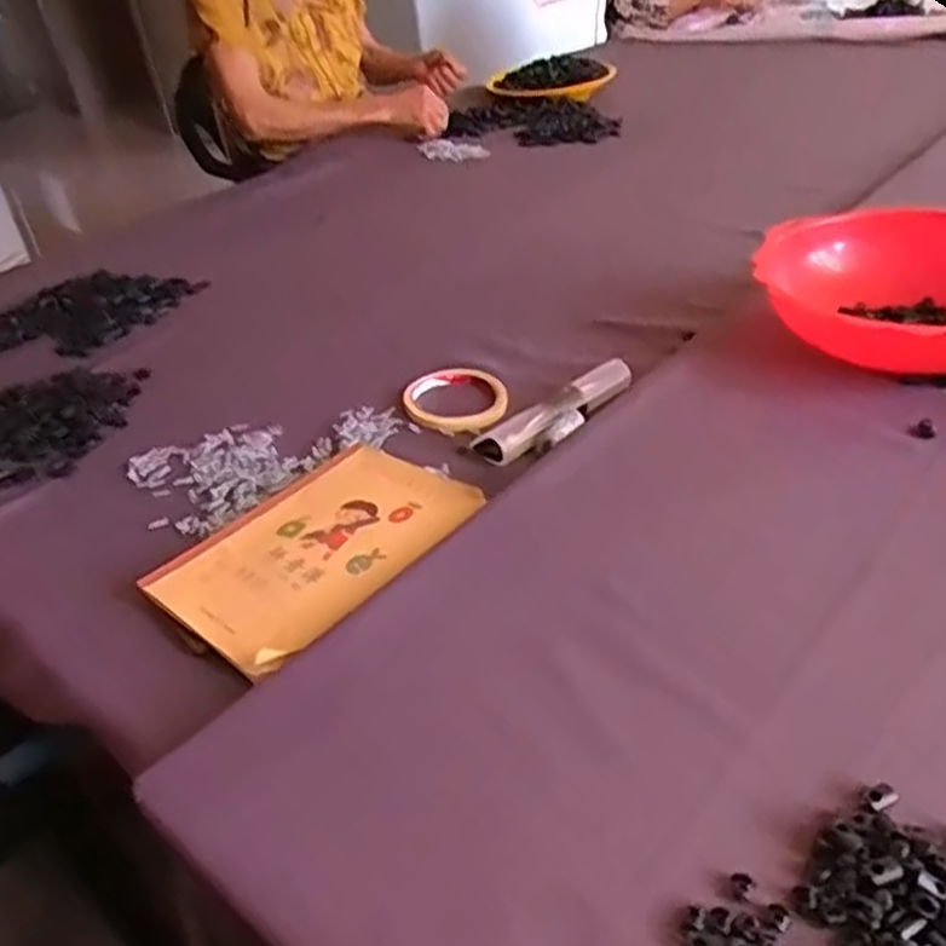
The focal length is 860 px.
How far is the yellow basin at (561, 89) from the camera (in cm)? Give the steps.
Edge pixels: (489, 79), (613, 78)
Real size ~ 23.9 cm
Size in the image = sqrt((613 - 489)**2 + (79 - 78)**2) = 124 px
Depth = focal length * real size / size in the image = 860 * 23.9 / 124 = 165.8 cm
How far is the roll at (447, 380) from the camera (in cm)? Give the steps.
Edge pixels: (402, 404), (507, 399)
Real size ~ 9.5 cm
Size in the image = sqrt((507 - 402)**2 + (404 - 399)**2) = 105 px
Depth = focal length * real size / size in the image = 860 * 9.5 / 105 = 77.8 cm
